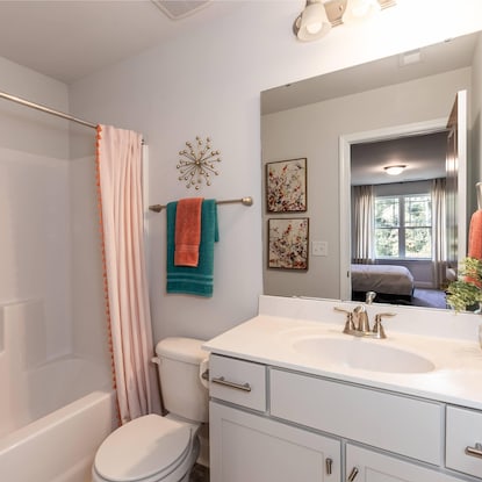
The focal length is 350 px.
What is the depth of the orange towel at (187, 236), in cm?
187.5
